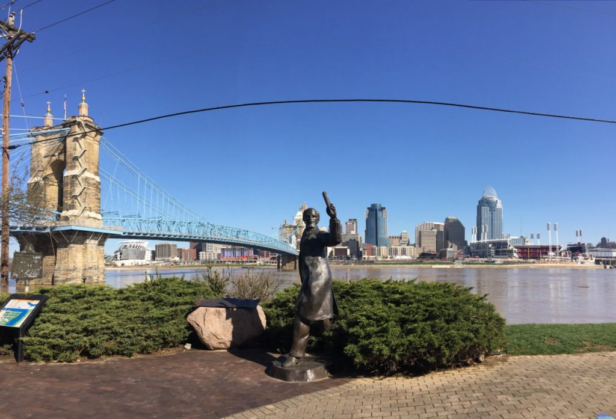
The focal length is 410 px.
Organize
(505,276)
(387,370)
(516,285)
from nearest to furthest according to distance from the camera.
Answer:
(387,370) → (516,285) → (505,276)

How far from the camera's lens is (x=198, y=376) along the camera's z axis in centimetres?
556

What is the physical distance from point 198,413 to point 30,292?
4.86 meters

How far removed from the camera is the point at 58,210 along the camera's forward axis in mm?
36094

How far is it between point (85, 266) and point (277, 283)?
91.3ft

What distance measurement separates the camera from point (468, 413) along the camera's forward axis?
395cm

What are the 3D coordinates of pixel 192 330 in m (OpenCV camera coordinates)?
(-2.03, 2.14, 7.23)

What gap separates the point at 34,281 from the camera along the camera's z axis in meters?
33.6

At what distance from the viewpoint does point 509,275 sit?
56062 mm

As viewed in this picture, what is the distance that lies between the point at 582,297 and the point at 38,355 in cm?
2585

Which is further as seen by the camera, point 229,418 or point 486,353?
point 486,353

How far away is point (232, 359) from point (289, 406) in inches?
89.6

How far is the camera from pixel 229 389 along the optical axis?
5.00 m

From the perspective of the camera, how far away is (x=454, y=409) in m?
4.06

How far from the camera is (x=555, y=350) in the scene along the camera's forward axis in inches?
254

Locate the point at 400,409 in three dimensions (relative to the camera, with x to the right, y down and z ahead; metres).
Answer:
(0.94, 2.02, 4.15)

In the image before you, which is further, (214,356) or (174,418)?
(214,356)

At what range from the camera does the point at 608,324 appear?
368 inches

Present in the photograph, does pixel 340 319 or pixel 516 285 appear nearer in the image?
pixel 340 319

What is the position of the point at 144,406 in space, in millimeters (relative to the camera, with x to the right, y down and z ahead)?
(-1768, 2130, 4445)

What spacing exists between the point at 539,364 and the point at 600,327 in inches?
161

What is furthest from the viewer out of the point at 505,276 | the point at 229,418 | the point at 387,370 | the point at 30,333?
the point at 505,276

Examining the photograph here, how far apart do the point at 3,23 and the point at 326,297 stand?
1293cm
